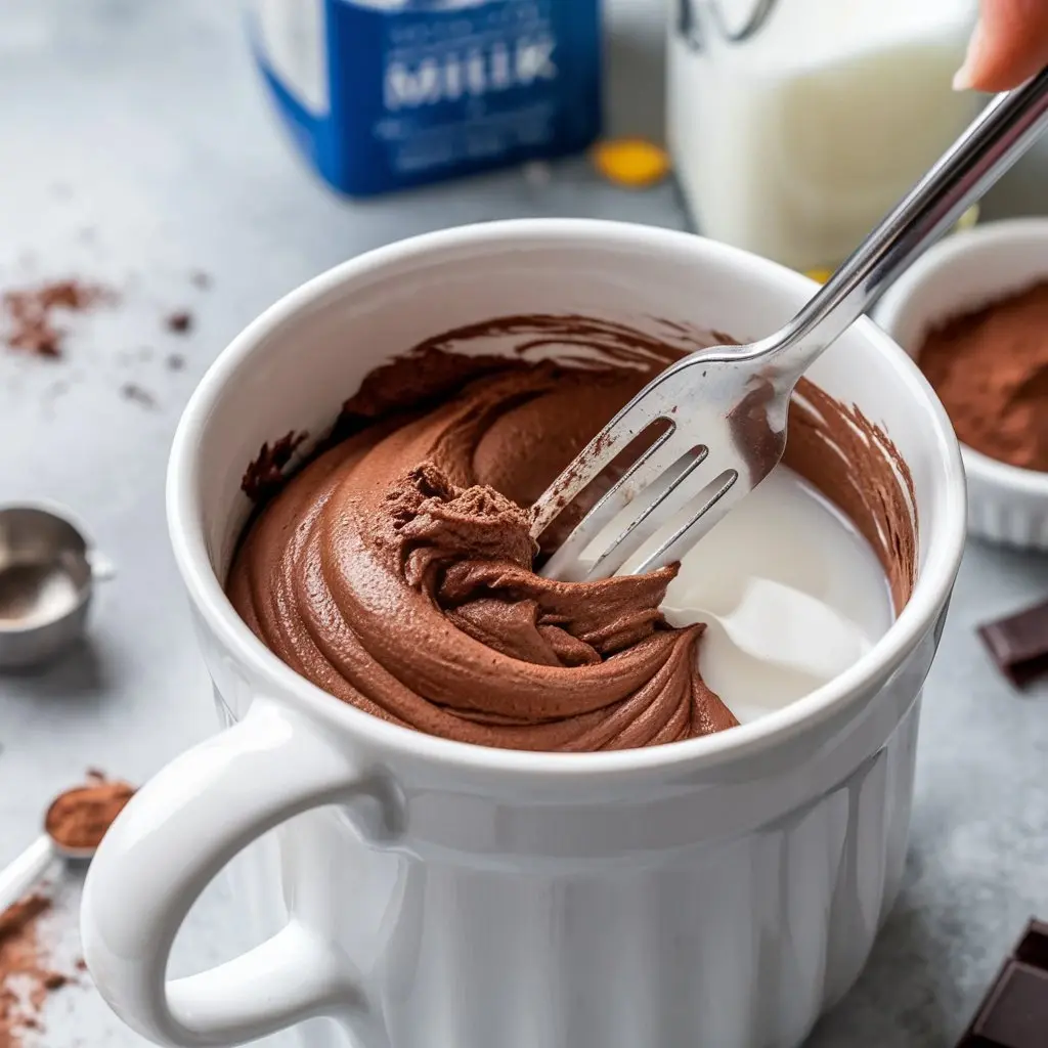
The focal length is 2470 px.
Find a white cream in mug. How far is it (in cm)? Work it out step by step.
Location: (781, 597)
Endpoints: (737, 715), (817, 491)
Apparent span = sqrt((817 - 737)^2 + (715 - 491)^2) = 238 px
Physical span: about 2.9 cm
Distance from the camera = focal length * physical span / apparent span = 2470 * 2.9 / 238 = 30.1 cm
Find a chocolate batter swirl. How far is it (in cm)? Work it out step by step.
Location: (464, 547)
Endpoints: (232, 577), (914, 498)
Apparent span = sqrt((914 - 232)^2 + (577 - 498)^2) = 687 px
Physical span: about 7.9 cm
Distance from the camera = focal length * physical span / apparent span = 2470 * 7.9 / 687 = 28.4 cm
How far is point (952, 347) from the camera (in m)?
0.388
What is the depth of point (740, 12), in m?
0.387
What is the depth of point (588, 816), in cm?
24.6
